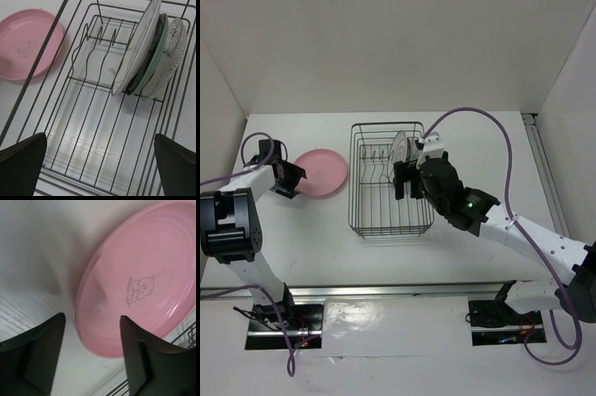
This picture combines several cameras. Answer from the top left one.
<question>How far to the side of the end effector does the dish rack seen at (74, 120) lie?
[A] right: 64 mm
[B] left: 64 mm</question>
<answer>[B]</answer>
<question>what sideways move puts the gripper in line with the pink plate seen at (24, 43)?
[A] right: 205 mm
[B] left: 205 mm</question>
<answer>[B]</answer>
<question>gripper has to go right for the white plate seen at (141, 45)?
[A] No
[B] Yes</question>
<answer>[B]</answer>
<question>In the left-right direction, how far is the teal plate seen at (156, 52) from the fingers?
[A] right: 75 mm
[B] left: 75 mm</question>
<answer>[A]</answer>
